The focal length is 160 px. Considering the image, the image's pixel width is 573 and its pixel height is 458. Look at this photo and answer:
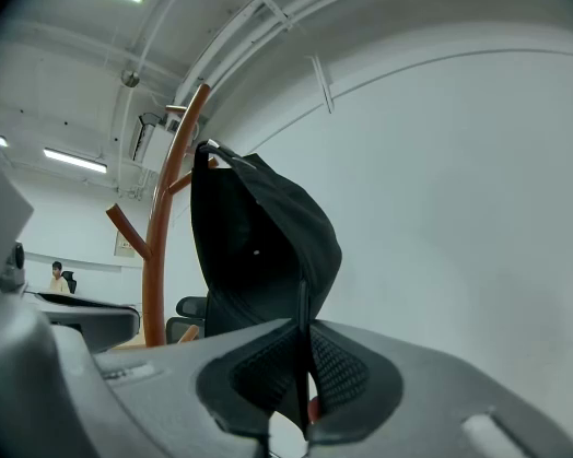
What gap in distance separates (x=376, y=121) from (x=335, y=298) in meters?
0.733

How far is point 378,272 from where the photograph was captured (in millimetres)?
463

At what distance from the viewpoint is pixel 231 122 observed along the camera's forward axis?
166.5 cm

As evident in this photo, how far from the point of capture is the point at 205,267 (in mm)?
170

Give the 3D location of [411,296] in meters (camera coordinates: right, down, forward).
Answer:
(0.364, 0.199, 0.380)

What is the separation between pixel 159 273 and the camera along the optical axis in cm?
19.0

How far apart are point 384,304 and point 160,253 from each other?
56.4 centimetres

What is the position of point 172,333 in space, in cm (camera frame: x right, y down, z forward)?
(-88.3, 77.3, 99.6)

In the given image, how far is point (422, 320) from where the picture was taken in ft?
1.117

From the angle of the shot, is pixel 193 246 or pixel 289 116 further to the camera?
pixel 193 246

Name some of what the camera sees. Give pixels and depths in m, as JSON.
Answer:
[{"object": "cap", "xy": [261, 251], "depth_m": 0.183}]

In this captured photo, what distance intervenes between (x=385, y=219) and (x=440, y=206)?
17.9 centimetres

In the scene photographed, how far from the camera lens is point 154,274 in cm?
18.6

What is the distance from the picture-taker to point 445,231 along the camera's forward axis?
35.2cm

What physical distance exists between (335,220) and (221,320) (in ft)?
1.765

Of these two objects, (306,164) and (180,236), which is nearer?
(306,164)

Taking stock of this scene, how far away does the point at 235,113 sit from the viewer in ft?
5.550

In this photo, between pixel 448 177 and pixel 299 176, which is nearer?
pixel 448 177
